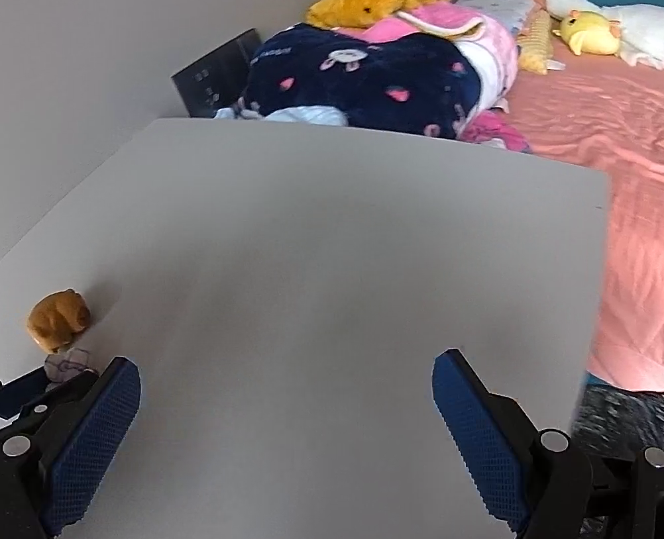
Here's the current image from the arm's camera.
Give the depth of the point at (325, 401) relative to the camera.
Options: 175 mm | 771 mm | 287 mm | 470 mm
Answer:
175 mm
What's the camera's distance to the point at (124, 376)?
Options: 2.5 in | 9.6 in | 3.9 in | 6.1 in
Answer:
3.9 in
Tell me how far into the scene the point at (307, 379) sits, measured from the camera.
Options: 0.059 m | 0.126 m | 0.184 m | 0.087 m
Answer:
0.184 m
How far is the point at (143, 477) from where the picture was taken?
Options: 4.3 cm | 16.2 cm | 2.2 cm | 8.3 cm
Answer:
16.2 cm
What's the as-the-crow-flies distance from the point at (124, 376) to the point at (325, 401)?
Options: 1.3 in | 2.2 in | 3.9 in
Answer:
3.9 in
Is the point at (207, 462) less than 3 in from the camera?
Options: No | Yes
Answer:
No
